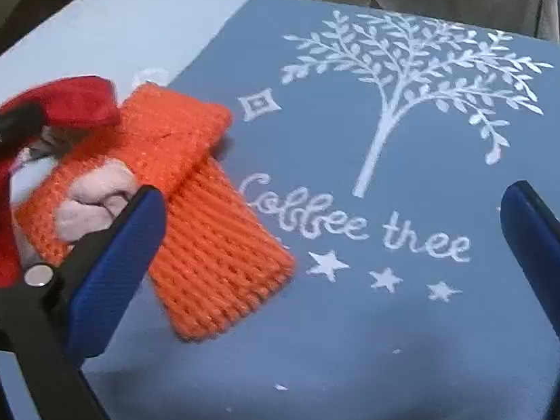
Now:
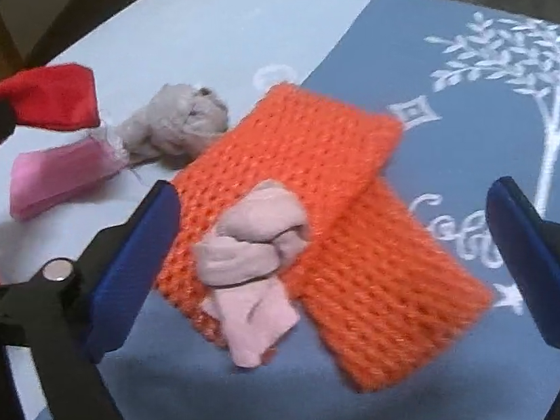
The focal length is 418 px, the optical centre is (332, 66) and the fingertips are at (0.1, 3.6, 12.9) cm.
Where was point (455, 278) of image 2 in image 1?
[262, 243]
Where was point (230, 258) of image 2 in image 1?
[73, 217]
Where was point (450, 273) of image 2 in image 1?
[258, 239]
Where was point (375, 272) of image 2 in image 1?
[200, 238]
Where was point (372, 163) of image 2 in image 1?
[199, 145]
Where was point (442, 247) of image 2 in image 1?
[260, 218]
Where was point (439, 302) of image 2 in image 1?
[247, 264]
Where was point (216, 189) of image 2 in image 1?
[80, 168]
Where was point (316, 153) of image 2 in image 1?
[158, 138]
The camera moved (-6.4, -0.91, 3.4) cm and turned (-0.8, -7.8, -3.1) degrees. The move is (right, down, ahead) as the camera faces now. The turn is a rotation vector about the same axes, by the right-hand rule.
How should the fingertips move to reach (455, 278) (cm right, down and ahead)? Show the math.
Match in image 1: (262, 243)
Lens distortion: too large to triangulate
Depth ≈ 15.4 cm
Right of the camera ≈ 5.1 cm
Down from the camera ≈ 8.9 cm
Offset = (right, down, depth) - fingertips = (5.1, 8.9, 15.4) - (0.1, 3.6, 12.9) = (5.0, 5.3, 2.5) cm
If I closed now, would that point be between the fingertips? no
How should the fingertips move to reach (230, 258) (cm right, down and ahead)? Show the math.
Match in image 1: (73, 217)
Lens distortion: too large to triangulate
Depth ≈ 14.1 cm
Right of the camera ≈ -3.8 cm
Down from the camera ≈ 7.1 cm
Offset = (right, down, depth) - fingertips = (-3.8, 7.1, 14.1) - (0.1, 3.6, 12.9) = (-3.9, 3.5, 1.2) cm
If I closed now, would that point be between the fingertips? no
